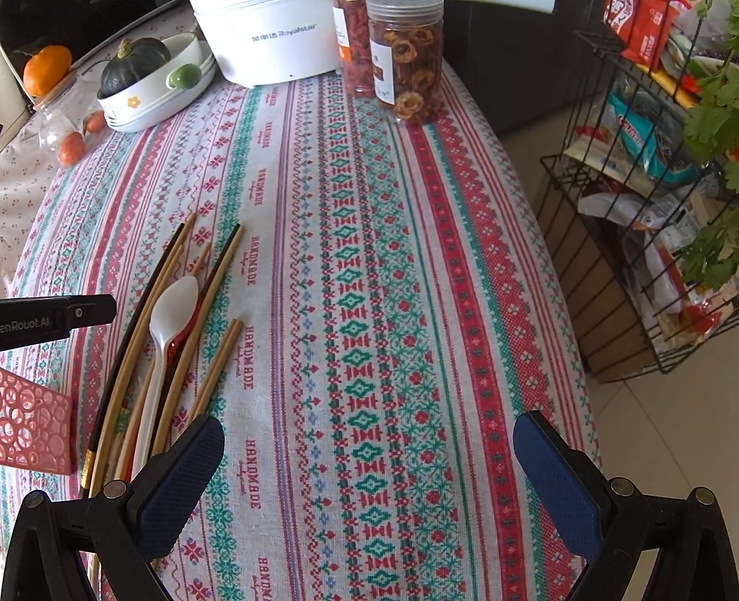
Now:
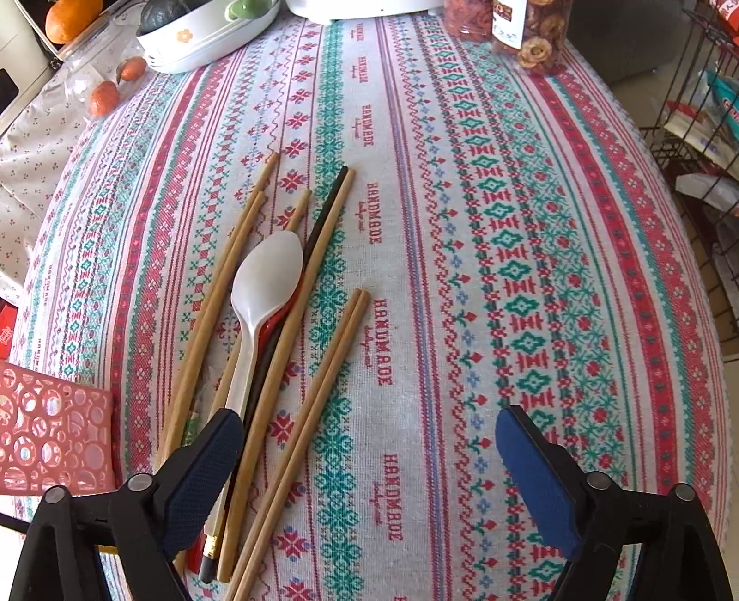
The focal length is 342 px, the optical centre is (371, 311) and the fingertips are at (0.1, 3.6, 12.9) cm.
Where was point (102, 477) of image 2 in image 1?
[61, 462]
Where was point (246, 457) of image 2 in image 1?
[156, 440]
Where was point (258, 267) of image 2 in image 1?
[166, 303]
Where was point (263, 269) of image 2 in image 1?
[169, 304]
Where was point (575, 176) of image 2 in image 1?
[423, 216]
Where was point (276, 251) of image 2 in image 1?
[180, 291]
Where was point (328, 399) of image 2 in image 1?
[210, 398]
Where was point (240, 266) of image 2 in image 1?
[157, 301]
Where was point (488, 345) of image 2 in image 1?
[324, 359]
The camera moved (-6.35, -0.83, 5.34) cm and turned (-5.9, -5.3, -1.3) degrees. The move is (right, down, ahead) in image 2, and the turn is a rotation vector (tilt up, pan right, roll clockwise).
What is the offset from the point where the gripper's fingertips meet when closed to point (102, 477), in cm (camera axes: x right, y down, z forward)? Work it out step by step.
In image 1: (61, 462)
Lens distortion: too large to triangulate
Depth ≈ 14.2 cm
Right of the camera ≈ -16.6 cm
Down from the camera ≈ 10.3 cm
Offset = (right, down, depth) - fingertips = (-16.6, 10.3, 14.2) - (0.1, 3.6, 12.9) = (-16.7, 6.7, 1.3) cm
If I closed now, would that point be between the fingertips? no
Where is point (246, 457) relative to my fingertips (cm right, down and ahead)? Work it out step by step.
In image 1: (156, 440)
Lens distortion: too large to triangulate
Depth ≈ 14.3 cm
Right of the camera ≈ -5.9 cm
Down from the camera ≈ 6.9 cm
Offset = (right, down, depth) - fingertips = (-5.9, 6.9, 14.3) - (0.1, 3.6, 12.9) = (-6.0, 3.3, 1.4) cm
If I closed now, would that point be between the fingertips? no
